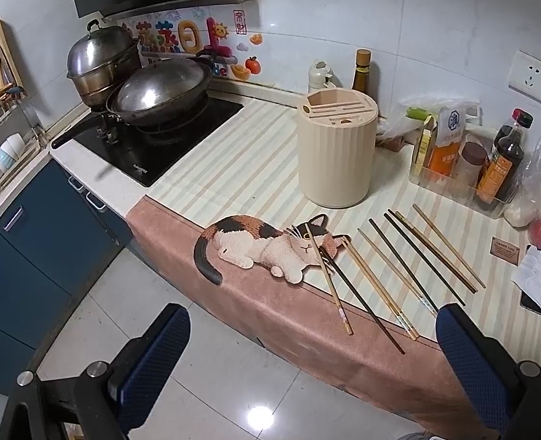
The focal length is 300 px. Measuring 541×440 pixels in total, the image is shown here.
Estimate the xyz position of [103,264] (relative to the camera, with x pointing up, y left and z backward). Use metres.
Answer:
(-0.249, 0.955, -1.489)

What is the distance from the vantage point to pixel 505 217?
51.6 cm

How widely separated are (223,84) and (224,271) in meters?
0.702

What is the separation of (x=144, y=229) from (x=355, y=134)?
1.598 feet

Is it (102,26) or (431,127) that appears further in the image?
(102,26)

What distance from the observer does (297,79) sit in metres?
0.789

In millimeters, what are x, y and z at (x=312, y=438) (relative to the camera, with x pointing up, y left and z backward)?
(-847, -130, -921)

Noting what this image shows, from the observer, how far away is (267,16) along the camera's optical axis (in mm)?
677

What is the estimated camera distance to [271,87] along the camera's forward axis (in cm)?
86.8

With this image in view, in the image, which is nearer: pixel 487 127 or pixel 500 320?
pixel 500 320

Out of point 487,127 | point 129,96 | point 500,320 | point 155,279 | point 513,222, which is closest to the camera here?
point 500,320

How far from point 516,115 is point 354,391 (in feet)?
2.193

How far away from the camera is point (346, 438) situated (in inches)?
35.47

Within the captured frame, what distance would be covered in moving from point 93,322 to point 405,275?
154.2 cm

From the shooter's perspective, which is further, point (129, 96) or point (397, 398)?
point (129, 96)

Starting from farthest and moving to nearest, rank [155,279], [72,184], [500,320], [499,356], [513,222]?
[155,279] > [72,184] > [513,222] > [500,320] > [499,356]

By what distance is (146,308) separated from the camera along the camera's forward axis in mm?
1361

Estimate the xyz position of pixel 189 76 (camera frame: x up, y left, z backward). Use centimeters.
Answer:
(40.9, 24.7, -77.3)

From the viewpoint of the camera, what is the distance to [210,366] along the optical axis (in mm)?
1154

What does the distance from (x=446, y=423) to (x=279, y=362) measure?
0.802m

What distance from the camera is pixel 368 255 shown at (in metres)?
0.529

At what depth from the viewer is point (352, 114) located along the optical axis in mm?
473

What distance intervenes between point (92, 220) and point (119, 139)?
651mm
